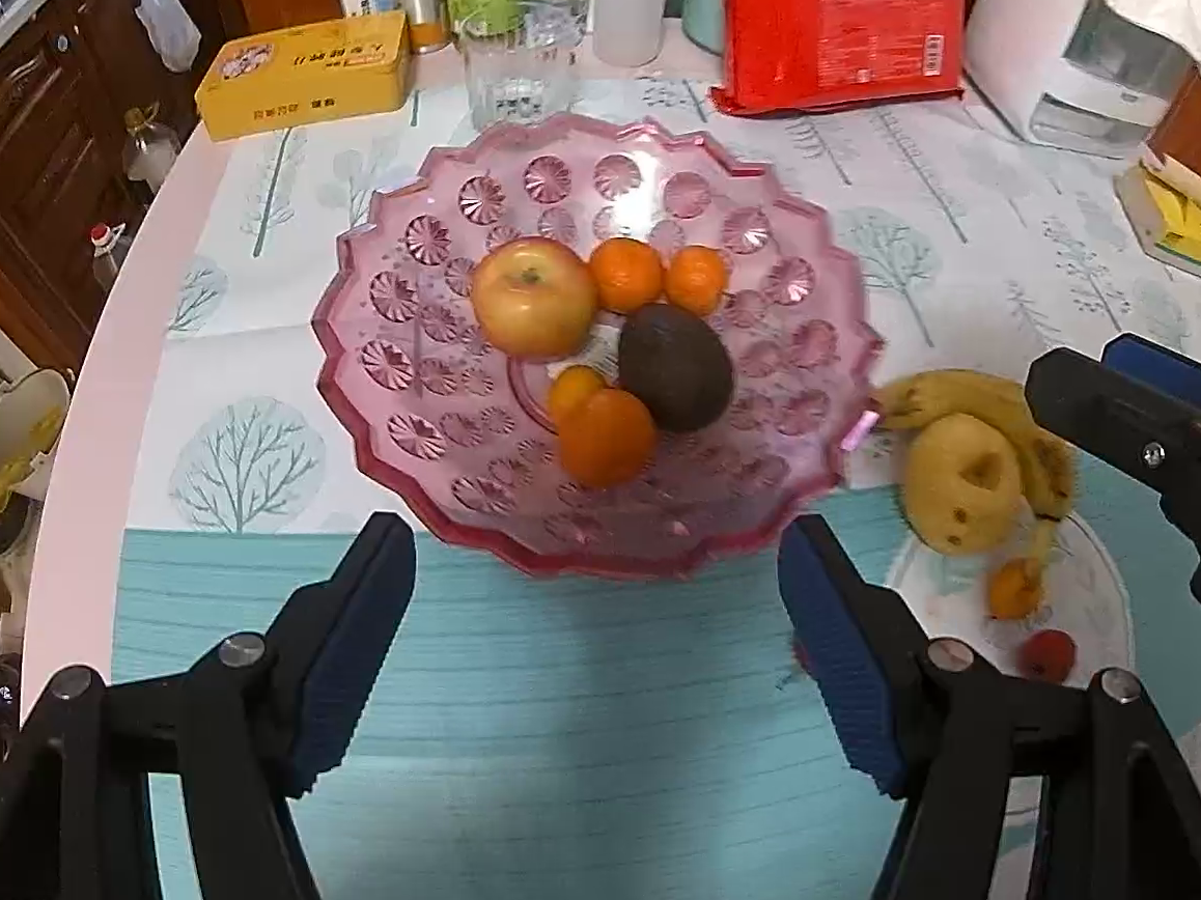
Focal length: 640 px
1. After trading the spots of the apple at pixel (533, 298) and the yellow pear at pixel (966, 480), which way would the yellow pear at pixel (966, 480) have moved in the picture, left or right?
Left
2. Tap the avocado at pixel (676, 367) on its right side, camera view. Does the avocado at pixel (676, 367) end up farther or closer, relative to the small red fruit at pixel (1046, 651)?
Farther
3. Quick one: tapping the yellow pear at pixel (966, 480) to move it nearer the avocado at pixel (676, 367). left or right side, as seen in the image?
Right
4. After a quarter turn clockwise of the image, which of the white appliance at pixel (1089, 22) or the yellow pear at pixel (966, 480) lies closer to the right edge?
The white appliance
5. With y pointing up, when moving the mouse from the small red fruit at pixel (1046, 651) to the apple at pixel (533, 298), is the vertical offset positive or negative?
Positive
